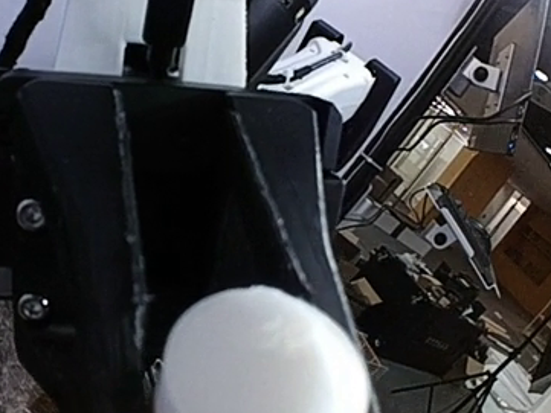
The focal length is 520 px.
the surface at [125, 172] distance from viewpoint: 8.0 centimetres
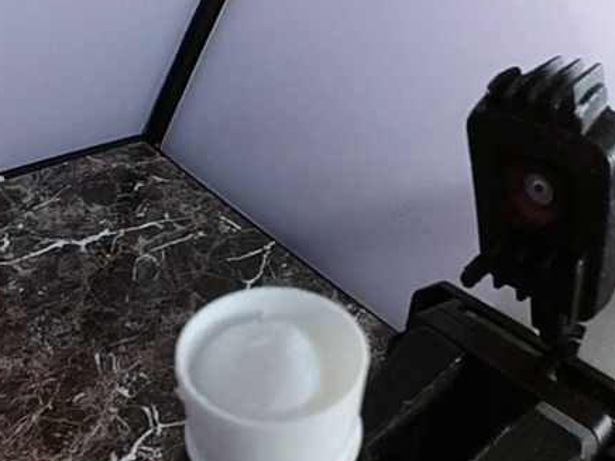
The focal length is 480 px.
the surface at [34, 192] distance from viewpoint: 56.7 centimetres
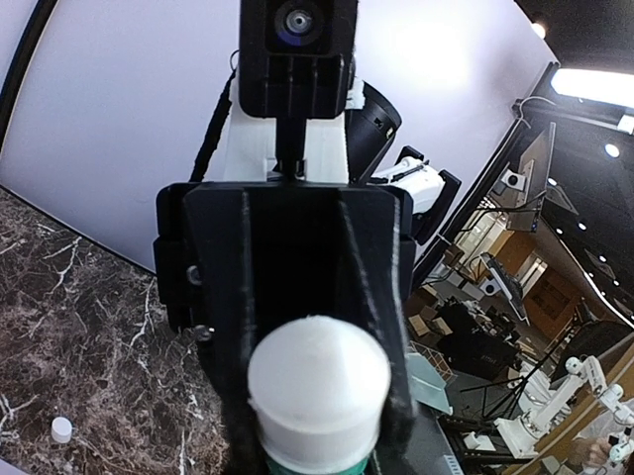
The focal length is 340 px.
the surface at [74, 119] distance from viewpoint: 54.5 centimetres
